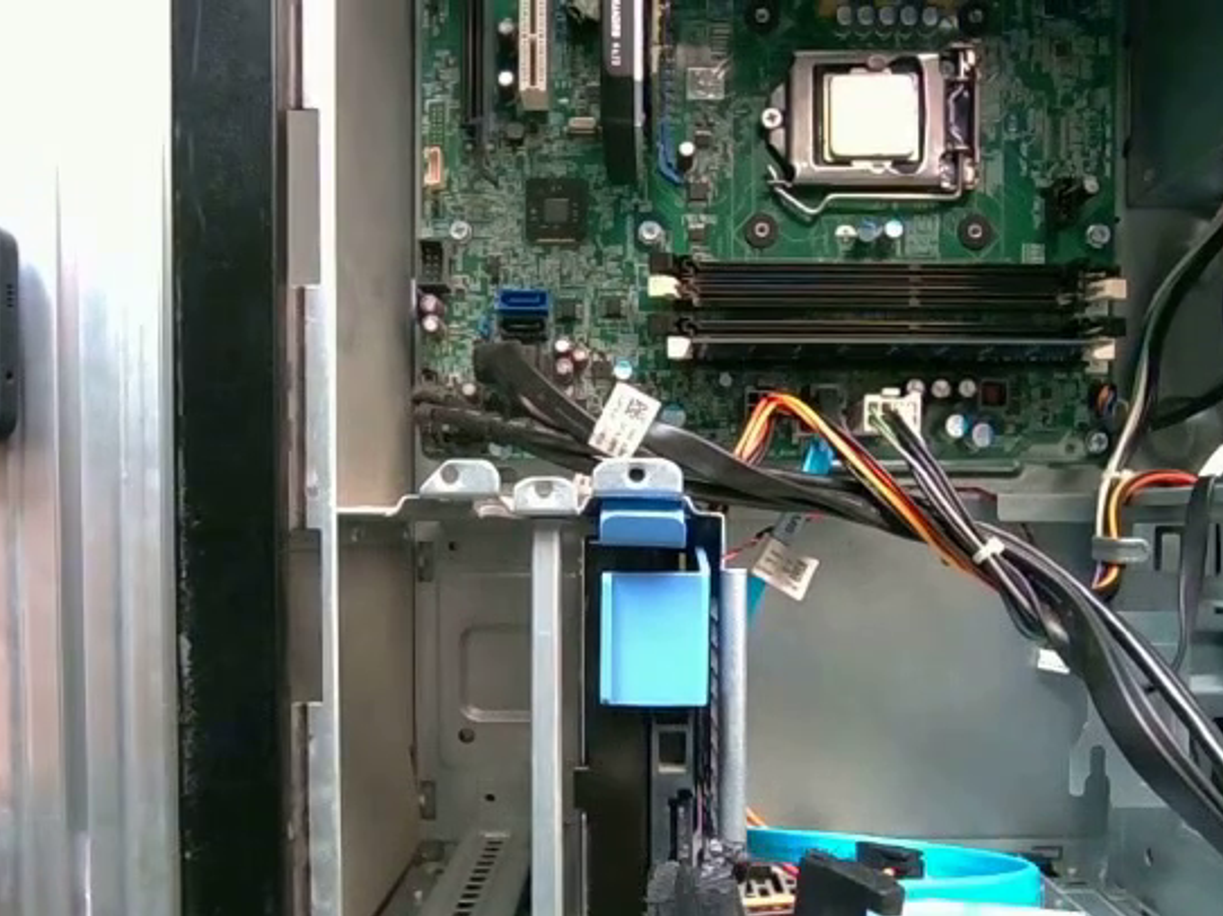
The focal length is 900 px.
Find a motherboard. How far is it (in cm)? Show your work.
Pixel: (711, 204)
Edge pixels: (420, 235), (1113, 235)
Size in the image = 1113 − 420 = 693 px
Real size ≈ 24.1 cm
Distance = focal length × real size ÷ size in the image = 900 × 24.1 ÷ 693 = 31.3 cm
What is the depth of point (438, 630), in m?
0.326
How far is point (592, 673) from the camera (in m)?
0.177
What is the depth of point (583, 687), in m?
0.178
